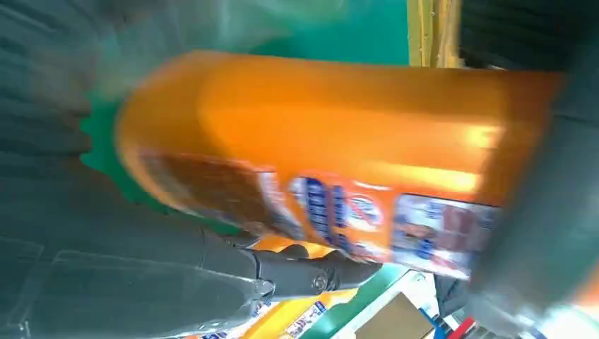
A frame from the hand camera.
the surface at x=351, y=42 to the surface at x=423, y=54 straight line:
10.6 cm.
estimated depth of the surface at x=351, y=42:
26.3 cm.
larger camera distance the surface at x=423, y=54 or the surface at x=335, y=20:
The surface at x=423, y=54.
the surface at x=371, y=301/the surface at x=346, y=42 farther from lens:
The surface at x=371, y=301.
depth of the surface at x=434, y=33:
31.1 cm.
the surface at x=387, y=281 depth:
73.3 cm.
